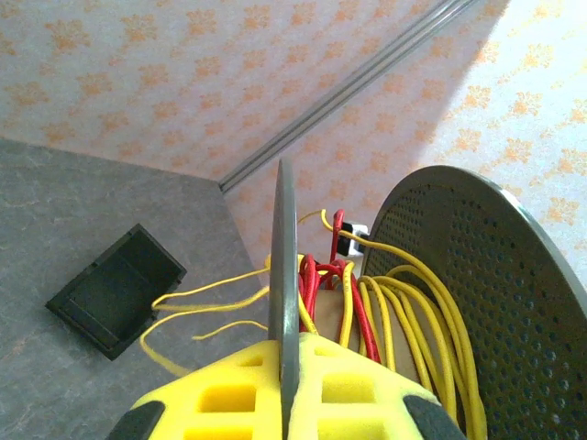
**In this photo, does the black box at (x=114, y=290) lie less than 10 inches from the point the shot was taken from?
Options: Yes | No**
No

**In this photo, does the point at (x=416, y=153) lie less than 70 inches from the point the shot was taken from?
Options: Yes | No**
Yes

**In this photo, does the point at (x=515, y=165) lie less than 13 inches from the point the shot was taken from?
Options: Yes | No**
No

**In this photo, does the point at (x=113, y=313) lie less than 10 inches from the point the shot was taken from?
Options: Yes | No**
No

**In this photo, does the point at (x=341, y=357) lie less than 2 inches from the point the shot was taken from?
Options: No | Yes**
No

